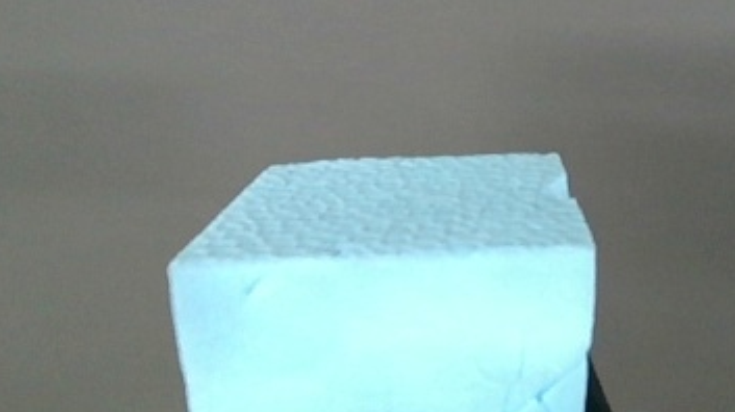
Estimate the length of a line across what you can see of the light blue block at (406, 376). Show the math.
Physical size ≈ 5.9 cm
Edge pixels: (185, 384), (585, 371)
Size in the image = sqrt((585 - 185)^2 + (384 - 371)^2) = 400 px
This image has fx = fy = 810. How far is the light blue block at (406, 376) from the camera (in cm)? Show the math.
Depth = focal length * physical size / size in the image = 810 * 5.9 / 400 = 11.9 cm
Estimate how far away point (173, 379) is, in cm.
49.8
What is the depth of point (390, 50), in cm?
43.0
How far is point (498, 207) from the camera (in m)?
0.140
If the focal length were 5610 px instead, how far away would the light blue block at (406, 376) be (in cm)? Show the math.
Depth = focal length * physical size / size in the image = 5610 * 5.9 / 400 = 82.7 cm
